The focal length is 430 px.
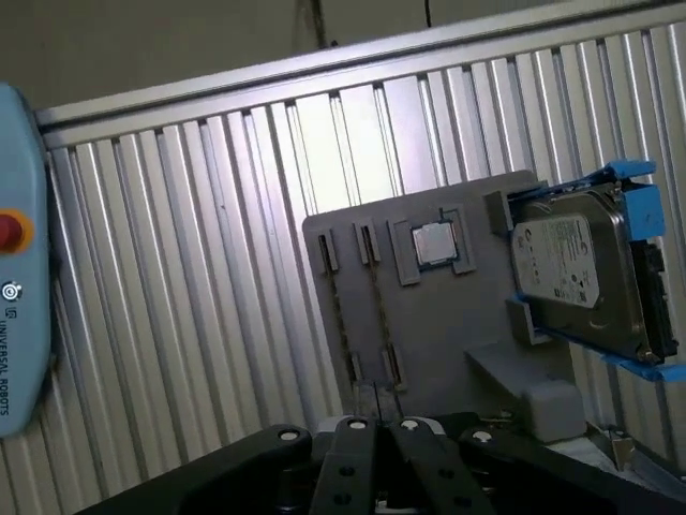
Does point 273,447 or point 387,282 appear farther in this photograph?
point 387,282

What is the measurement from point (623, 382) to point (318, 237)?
0.303m

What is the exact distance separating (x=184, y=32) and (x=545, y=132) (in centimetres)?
105.1

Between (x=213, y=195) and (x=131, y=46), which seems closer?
(x=213, y=195)

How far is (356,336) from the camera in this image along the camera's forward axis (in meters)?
0.369

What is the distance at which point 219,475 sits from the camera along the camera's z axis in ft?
0.280

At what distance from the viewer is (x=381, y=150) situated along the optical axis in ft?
1.216

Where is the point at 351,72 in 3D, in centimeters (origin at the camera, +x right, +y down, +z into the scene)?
(0.6, -16.5, 36.7)

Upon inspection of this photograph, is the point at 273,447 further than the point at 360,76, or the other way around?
the point at 360,76

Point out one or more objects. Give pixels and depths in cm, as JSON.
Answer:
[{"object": "hard drive", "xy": [580, 269], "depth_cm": 26.3}, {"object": "ram", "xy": [340, 310], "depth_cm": 36.7}, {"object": "processor chip", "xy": [434, 245], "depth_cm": 35.5}]

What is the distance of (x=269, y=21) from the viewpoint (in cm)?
110.6

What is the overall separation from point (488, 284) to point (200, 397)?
0.899ft

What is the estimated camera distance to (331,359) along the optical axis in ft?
1.219

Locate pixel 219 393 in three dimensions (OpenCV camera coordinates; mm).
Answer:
(-112, 118, 380)

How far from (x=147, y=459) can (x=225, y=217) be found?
23.2cm

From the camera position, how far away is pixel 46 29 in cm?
109.0

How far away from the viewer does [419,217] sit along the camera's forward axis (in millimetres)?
362

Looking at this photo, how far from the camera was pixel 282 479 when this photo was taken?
0.323 ft
